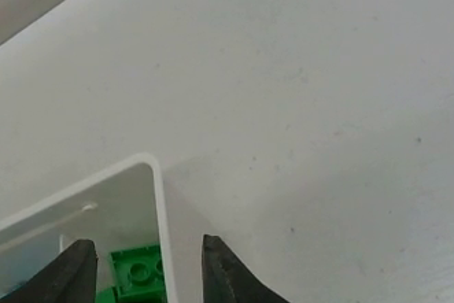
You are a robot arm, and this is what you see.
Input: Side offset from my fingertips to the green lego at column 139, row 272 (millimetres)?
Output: Left by 11 millimetres
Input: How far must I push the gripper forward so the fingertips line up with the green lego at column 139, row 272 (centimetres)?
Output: 8.4 centimetres
